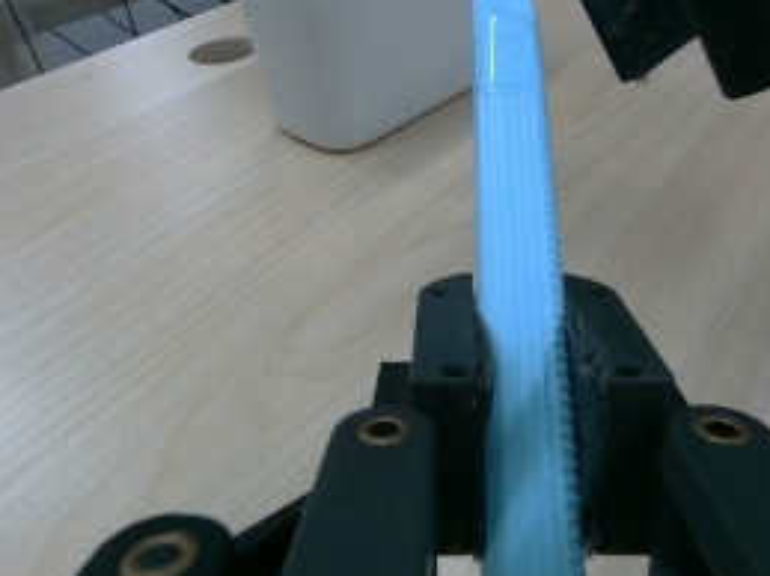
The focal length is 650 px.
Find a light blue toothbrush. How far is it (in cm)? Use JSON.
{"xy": [515, 295], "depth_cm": 8.1}
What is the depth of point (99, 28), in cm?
167.4
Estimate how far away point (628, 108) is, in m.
0.36
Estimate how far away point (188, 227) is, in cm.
28.9
